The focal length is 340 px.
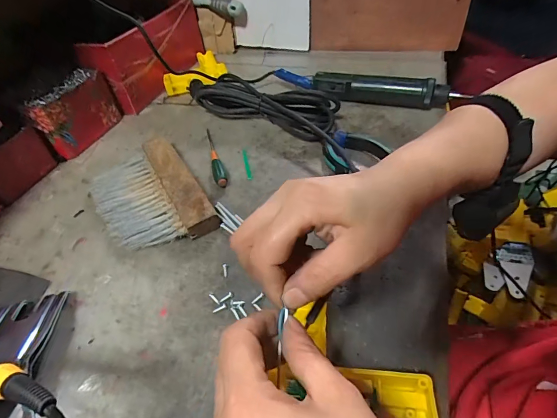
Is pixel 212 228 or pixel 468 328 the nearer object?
pixel 212 228

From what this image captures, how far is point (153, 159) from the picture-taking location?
0.450 m

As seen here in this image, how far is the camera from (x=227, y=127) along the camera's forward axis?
20.92 inches

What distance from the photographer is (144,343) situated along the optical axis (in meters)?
0.301

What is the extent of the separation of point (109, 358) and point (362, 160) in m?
0.351

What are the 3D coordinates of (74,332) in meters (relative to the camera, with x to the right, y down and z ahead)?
(-0.188, 0.114, 0.313)

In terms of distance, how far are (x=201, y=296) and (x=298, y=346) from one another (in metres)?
0.170

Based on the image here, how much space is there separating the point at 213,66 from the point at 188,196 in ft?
1.173

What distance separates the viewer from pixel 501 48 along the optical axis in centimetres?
92.9

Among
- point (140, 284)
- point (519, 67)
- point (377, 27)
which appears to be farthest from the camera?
point (519, 67)

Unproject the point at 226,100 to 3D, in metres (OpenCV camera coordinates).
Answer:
(-0.078, -0.163, 0.512)

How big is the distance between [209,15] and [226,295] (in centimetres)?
58.3

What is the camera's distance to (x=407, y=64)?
2.088 ft

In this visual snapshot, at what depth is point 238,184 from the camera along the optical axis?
0.435m

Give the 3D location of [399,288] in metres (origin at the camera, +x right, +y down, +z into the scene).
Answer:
(0.113, 0.074, 0.318)

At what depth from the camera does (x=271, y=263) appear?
19.3 cm

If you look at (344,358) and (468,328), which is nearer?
(344,358)

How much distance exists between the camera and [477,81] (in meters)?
0.979

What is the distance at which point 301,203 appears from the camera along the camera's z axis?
0.629 feet

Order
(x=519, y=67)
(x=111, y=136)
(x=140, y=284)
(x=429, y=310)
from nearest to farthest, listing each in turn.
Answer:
(x=429, y=310)
(x=140, y=284)
(x=111, y=136)
(x=519, y=67)

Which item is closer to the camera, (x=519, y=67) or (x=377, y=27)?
(x=377, y=27)

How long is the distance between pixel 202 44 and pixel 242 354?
694mm

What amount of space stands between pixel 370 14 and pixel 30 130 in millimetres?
563
